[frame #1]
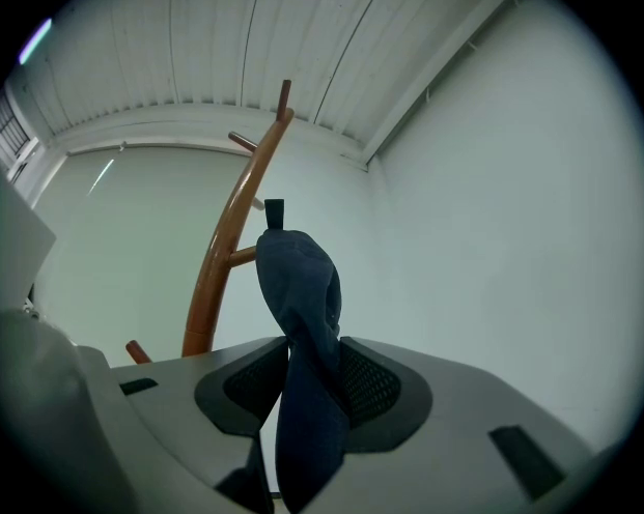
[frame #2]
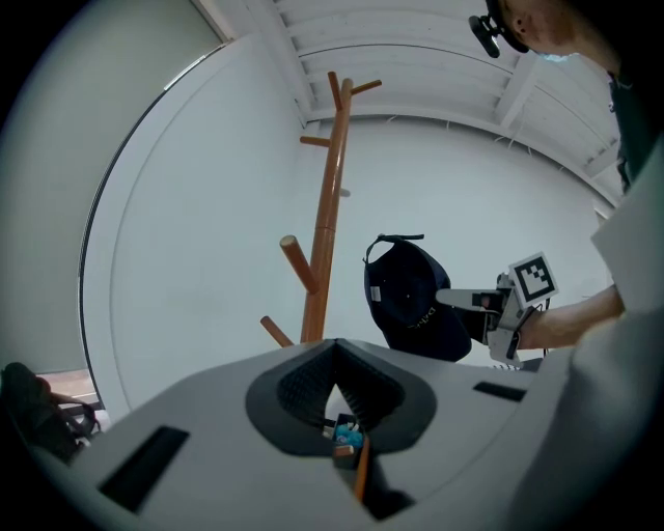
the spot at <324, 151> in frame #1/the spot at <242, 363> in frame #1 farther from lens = the spot at <324, 151> in frame #1
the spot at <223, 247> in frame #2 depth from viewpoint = 25.0 inches
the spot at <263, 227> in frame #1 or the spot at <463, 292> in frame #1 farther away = the spot at <263, 227> in frame #1
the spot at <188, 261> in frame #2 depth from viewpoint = 18.7 inches
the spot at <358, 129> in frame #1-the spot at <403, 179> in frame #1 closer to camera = the spot at <403, 179> in frame #1
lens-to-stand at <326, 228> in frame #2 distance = 8.8 inches
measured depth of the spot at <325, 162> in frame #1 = 45.6 inches
